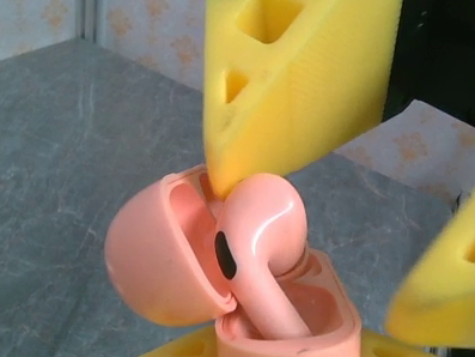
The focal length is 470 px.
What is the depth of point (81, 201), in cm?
51.8
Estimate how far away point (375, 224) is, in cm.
62.6
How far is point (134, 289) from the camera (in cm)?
6.2
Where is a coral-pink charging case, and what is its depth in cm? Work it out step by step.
Location: (165, 274)
Opposite edges: (154, 183), (178, 325)
Size in pixels = √((178 - 154)² + (325 - 183)²) = 144 px
Real size ≈ 1.9 cm
Distance from the camera = focal length × real size / size in pixels = 470 × 1.9 / 144 = 6.2 cm
